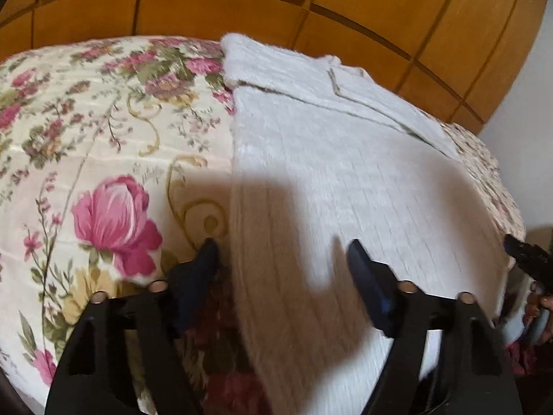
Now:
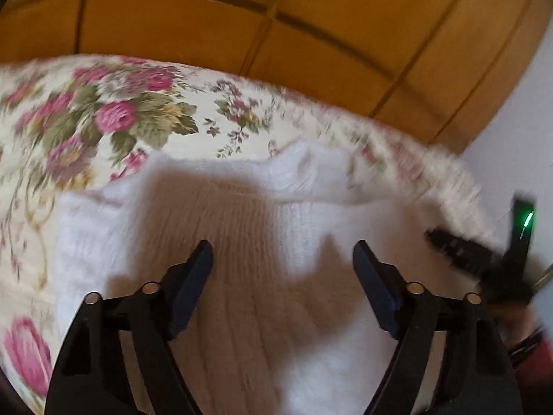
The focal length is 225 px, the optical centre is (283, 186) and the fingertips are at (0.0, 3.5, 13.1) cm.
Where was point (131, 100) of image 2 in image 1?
[213, 58]
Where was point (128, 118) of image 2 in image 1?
[215, 66]
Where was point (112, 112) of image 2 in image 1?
[200, 63]
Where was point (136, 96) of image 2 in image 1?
[216, 56]
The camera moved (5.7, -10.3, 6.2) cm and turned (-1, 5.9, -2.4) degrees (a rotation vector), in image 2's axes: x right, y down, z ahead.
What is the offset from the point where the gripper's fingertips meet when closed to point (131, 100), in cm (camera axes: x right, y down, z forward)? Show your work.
In image 1: (213, 58)
Lens distortion: too large to triangulate
Depth by eye ≈ 21.7 cm
Right of the camera ≈ -19.0 cm
Down from the camera ≈ -10.8 cm
From the fingertips = (right, down, depth) − fingertips = (-19.0, -10.8, 21.7) − (0.0, 3.5, 13.1) = (-19.0, -14.3, 8.6) cm
Between the fingers? no
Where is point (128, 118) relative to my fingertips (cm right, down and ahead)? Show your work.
In image 1: (215, 66)
Lens distortion: too large to triangulate
Depth by eye ≈ 20.2 cm
Right of the camera ≈ -17.7 cm
Down from the camera ≈ -7.8 cm
From the fingertips = (right, down, depth) − fingertips = (-17.7, -7.8, 20.2) − (0.0, 3.5, 13.1) = (-17.7, -11.3, 7.1) cm
Between the fingers? no
